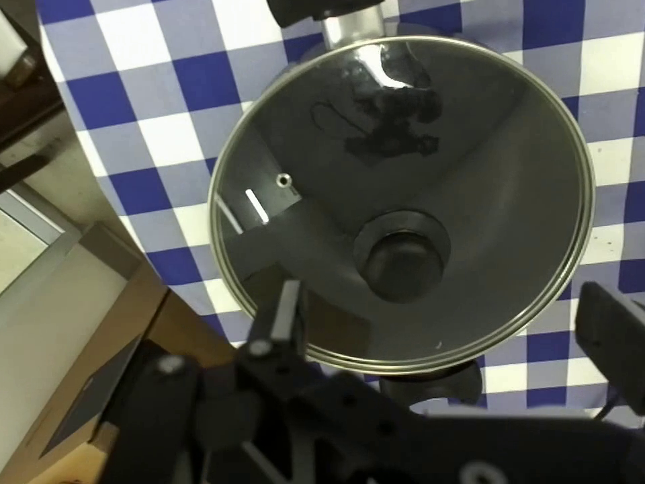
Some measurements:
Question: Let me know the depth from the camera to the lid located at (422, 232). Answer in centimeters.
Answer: 28.4cm, roughly.

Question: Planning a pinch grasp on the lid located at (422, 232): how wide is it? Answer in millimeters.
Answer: Looks like 247mm.

